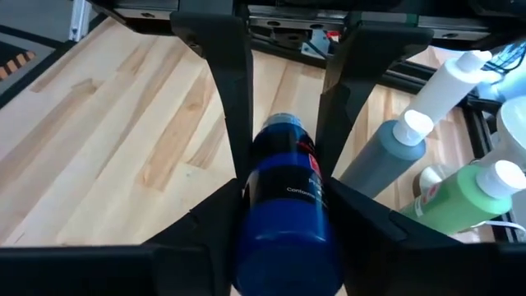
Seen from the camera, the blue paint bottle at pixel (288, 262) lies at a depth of 3 inches.
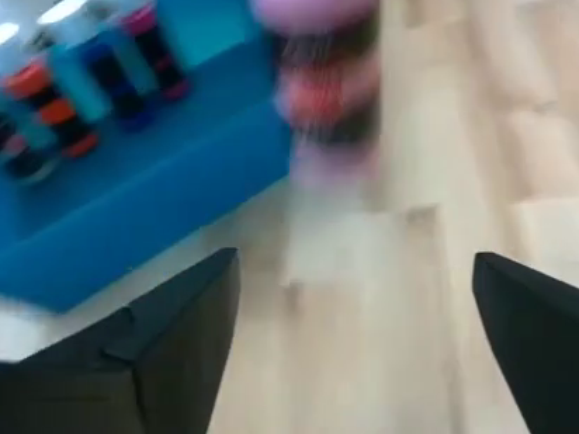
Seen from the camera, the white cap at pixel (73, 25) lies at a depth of 12 inches.
